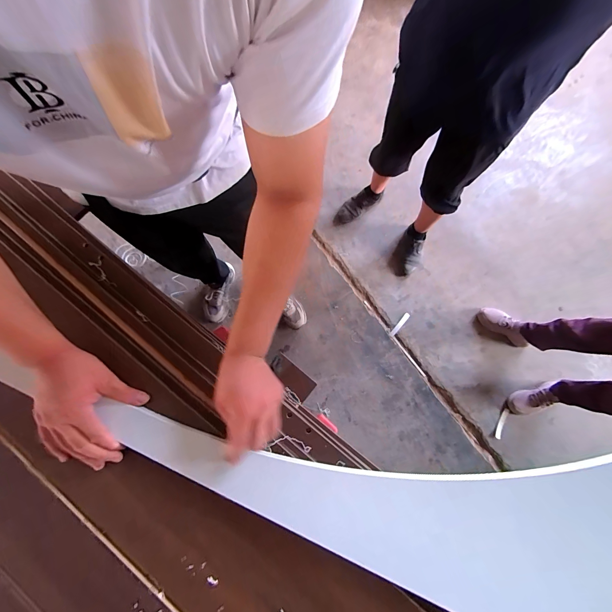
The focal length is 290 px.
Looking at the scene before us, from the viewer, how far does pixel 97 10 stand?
166mm

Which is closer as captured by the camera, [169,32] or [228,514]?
[169,32]

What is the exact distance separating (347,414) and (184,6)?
4.273 ft

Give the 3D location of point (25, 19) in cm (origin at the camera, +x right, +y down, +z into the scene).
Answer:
(-15.6, -15.8, 15.9)

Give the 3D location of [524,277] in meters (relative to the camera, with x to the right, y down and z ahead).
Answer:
(1.061, -0.139, 1.396)

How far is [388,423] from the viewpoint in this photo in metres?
1.262

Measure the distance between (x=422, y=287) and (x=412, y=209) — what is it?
1.324ft

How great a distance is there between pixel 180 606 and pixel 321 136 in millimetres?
626

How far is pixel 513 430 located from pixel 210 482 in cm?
139.0

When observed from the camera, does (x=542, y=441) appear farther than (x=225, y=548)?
Yes

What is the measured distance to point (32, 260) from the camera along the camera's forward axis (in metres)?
0.495

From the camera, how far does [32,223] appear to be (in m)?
0.552

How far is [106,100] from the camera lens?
21.8cm

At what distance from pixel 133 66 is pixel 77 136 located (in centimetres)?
11.3

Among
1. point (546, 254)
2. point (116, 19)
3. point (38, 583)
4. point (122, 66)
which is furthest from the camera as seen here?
point (546, 254)

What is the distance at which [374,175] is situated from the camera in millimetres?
1332

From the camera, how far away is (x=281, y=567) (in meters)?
0.398

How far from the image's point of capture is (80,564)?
38.8 centimetres

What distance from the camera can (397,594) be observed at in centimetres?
39.0

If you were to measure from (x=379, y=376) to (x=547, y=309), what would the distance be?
87.5 cm

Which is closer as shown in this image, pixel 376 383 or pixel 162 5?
pixel 162 5

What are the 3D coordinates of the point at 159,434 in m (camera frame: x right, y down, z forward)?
(-0.214, 0.187, 0.419)

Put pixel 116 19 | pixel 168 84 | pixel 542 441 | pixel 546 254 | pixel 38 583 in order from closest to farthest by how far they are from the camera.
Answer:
pixel 116 19
pixel 168 84
pixel 38 583
pixel 542 441
pixel 546 254
